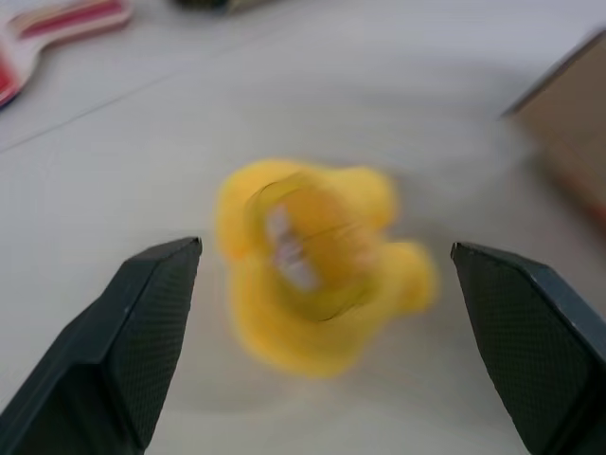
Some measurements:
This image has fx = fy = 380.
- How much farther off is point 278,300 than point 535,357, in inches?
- 2.6 inches
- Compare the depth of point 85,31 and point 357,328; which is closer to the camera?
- point 357,328
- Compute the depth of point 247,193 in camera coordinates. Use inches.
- 6.4 inches
